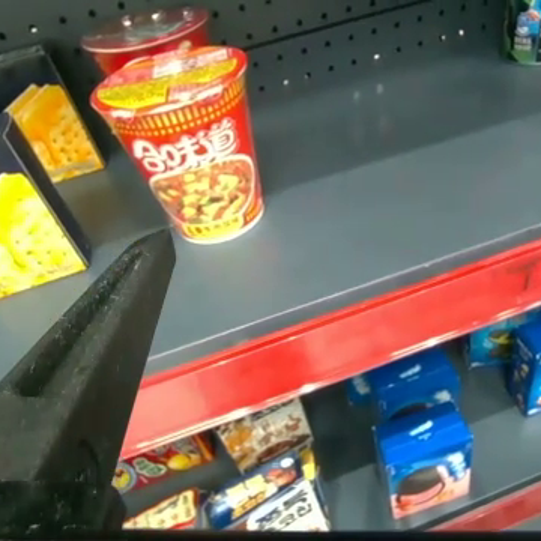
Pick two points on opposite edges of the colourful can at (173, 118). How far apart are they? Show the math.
True span ≈ 11.8 cm
Edges: (166, 53), (186, 238)
Span in the image = √((186 - 166)² + (238 - 53)²) = 186 px
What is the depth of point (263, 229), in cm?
34.4
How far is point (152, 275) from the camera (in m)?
0.11
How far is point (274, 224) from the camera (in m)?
0.35
